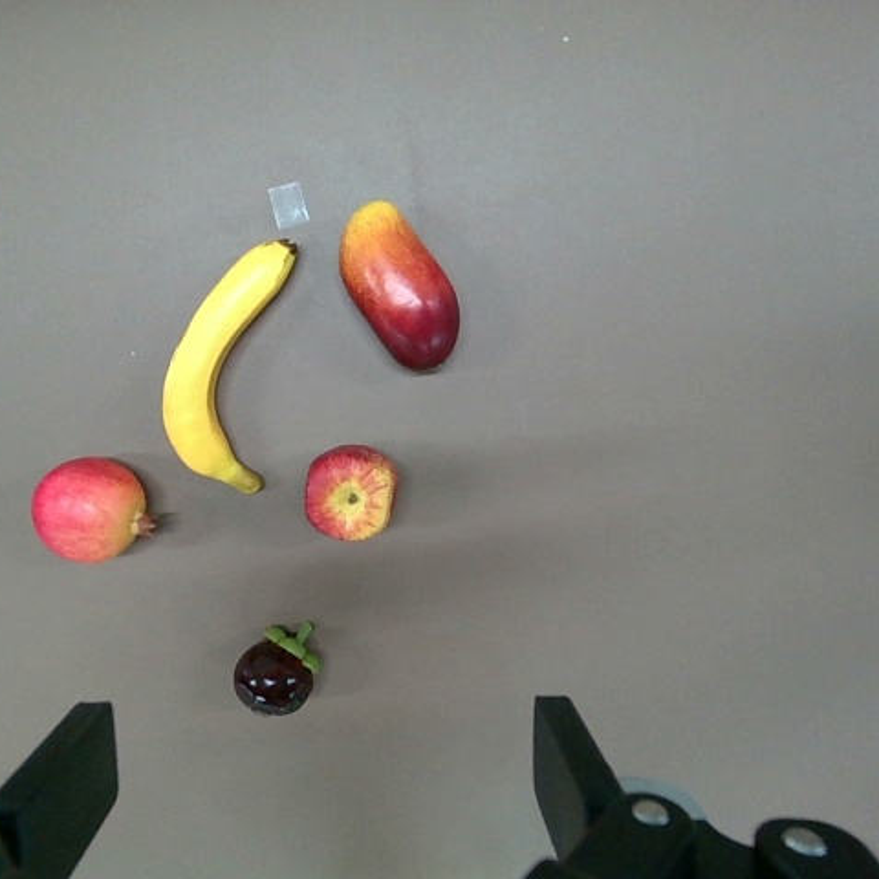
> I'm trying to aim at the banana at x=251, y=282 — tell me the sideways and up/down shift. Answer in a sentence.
I'd say 7.6 cm left and 14.8 cm up.
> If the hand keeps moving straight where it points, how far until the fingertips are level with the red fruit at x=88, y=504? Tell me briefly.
33.5 cm in the pointing direction.
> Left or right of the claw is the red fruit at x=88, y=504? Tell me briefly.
Left!
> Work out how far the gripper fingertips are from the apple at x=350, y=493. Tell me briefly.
Around 33.5 cm to the apple at x=350, y=493.
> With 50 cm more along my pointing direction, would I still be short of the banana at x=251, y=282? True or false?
false
